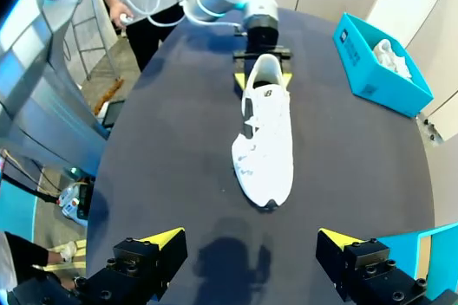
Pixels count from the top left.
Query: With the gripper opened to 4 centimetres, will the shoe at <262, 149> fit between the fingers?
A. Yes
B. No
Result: B
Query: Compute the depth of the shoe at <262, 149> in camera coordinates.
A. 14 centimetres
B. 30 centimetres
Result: B
